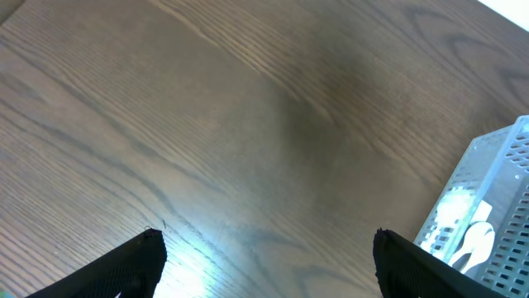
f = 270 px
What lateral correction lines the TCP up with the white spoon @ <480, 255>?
31.1 centimetres right
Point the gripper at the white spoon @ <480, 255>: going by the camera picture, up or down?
down
